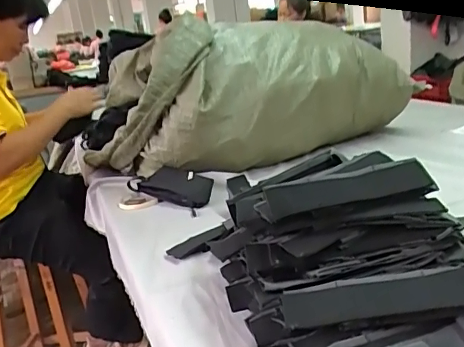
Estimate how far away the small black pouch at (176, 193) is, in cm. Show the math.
Edges: (134, 178), (202, 207)
Actual span ≈ 16.7 cm
Span in the image = √((202 − 134)² + (207 − 178)²) = 74 px
Focal length ≈ 470 px
Depth = focal length × actual span ÷ span in the image = 470 × 16.7 ÷ 74 = 106.1 cm
